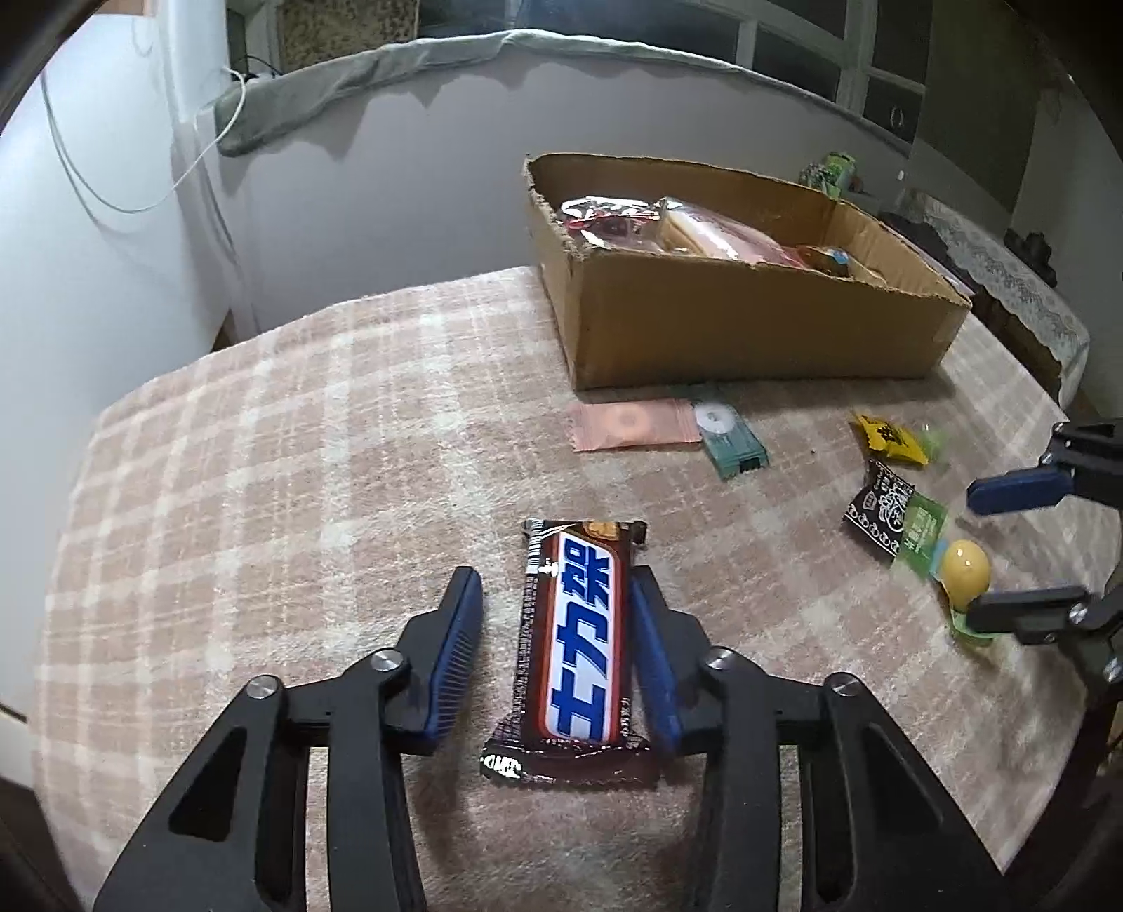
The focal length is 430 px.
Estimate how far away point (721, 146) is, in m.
0.580
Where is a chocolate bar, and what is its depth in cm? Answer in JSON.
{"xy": [567, 729], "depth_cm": 8.5}
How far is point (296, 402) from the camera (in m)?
0.174
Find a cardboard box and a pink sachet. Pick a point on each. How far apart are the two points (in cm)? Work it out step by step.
Cardboard box: pixel (641, 318), depth ~ 14.8 cm
Pink sachet: pixel (649, 422), depth ~ 16.1 cm
Difference in the image plane ~ 3.7 cm
Depth difference = 16.1 - 14.8 = 1.3 cm
Total distance = sqrt(difference in the image plane**2 + depth difference**2) = sqrt(3.7**2 + 1.3**2) = 3.9 cm
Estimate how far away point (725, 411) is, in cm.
16.8
